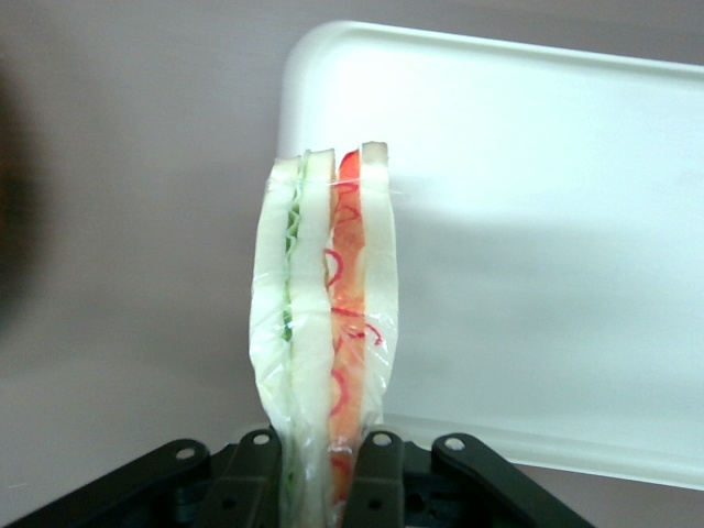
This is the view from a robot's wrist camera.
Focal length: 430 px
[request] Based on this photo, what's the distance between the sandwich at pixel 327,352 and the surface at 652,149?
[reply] 24.4 centimetres
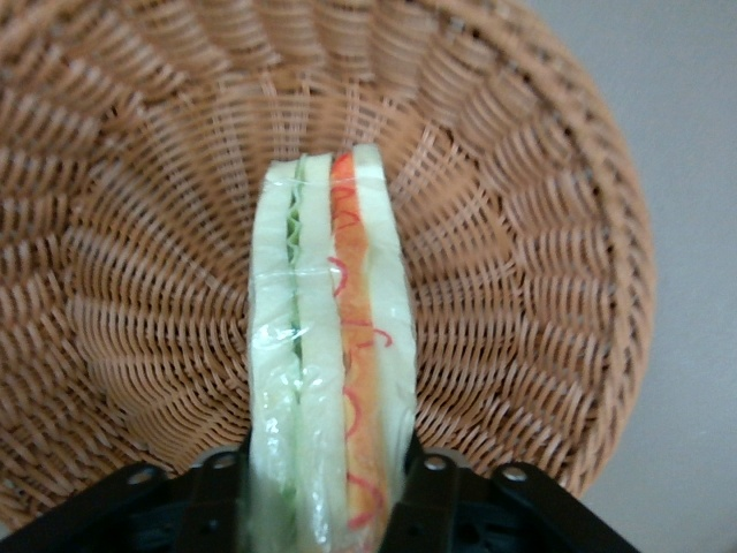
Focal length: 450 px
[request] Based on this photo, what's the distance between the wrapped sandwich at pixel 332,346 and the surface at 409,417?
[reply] 3.0 centimetres
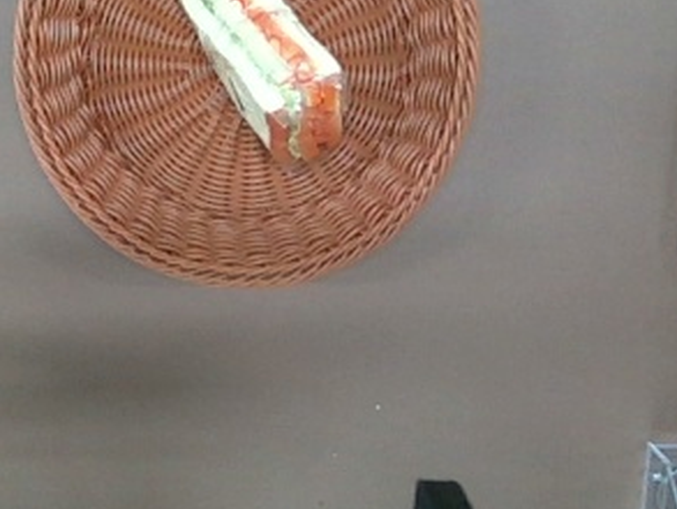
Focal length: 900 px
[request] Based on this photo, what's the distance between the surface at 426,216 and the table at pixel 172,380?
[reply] 22.3 centimetres
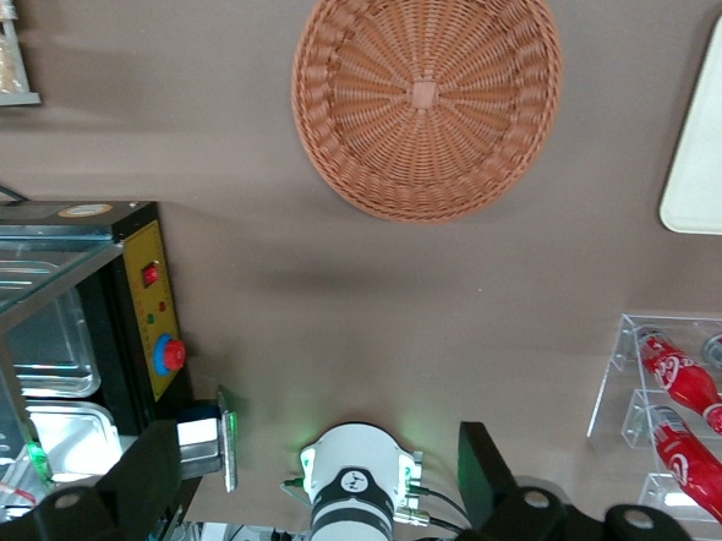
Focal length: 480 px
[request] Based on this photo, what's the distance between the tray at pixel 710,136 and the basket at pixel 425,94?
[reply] 34.8 centimetres
